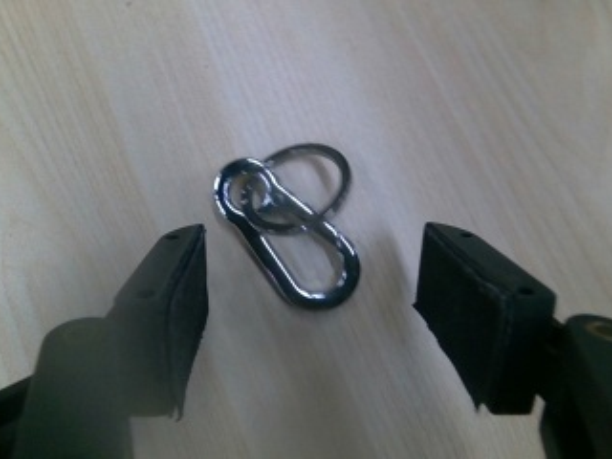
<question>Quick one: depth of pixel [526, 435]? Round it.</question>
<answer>approximately 5 in</answer>
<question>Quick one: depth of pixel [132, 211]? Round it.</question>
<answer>approximately 5 in</answer>
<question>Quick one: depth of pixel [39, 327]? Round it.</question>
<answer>approximately 4 in</answer>
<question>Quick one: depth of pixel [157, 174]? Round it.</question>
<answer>approximately 5 in</answer>
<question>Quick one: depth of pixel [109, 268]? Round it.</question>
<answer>approximately 4 in</answer>
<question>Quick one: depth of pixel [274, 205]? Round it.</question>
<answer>approximately 5 in</answer>
